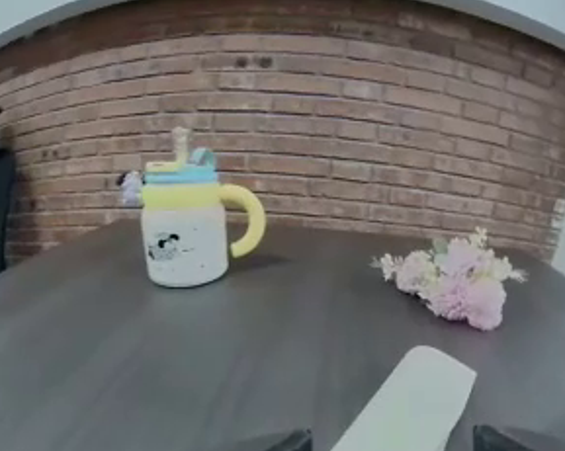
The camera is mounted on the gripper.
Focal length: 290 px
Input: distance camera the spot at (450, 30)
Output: 0.722m.
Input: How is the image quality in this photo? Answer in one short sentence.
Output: The scene is evenly lit, but the image is somewhat soft and low in detail.
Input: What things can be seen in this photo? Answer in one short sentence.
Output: A white cup with a yellow handle, a bunch of pink and cream flowers, a white object near the gripper, a dark table and a brick wall are in view.
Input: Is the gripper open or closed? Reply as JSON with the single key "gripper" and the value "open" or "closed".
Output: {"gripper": "open"}
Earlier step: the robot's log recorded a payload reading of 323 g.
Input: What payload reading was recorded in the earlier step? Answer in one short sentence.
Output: The recorded payload reading was 323 g.
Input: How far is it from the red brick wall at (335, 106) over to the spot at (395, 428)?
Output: 0.848m.
